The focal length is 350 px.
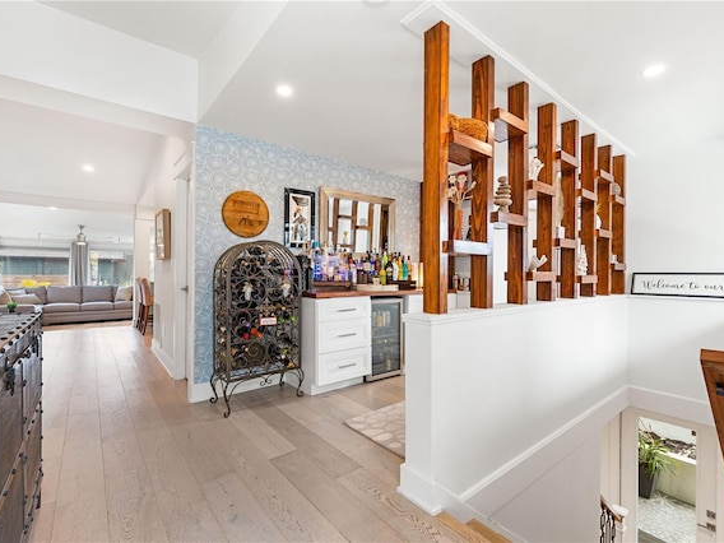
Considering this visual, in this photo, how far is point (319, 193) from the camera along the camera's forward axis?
3.65 meters

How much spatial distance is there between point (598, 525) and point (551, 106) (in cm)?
331

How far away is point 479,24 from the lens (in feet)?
5.66

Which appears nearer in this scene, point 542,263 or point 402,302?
point 542,263

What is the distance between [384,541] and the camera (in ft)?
4.49

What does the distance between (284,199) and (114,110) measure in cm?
141

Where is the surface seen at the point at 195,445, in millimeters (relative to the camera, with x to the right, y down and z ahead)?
(-1007, 1055, 2131)

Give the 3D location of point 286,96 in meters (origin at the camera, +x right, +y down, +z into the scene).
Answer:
(-0.52, -1.22, 2.42)

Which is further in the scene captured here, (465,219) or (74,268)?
(74,268)

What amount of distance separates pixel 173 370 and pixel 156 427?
1.21 m

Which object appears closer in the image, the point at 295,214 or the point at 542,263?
the point at 542,263

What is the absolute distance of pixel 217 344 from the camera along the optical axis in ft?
9.19

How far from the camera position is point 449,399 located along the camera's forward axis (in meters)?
1.62

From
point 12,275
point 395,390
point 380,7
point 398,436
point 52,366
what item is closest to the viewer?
point 380,7

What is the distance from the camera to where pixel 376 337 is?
3.47 meters

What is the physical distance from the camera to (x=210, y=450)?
207 cm

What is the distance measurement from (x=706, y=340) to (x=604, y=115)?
219 centimetres

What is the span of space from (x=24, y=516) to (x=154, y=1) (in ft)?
8.83

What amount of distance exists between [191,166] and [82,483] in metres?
2.35

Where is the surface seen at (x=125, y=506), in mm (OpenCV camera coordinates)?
(-1059, 1055, 1584)

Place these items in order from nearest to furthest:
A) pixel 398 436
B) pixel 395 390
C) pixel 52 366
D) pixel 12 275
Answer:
pixel 398 436
pixel 395 390
pixel 52 366
pixel 12 275

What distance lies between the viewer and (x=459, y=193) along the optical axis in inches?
87.7

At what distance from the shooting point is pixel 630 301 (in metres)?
3.40
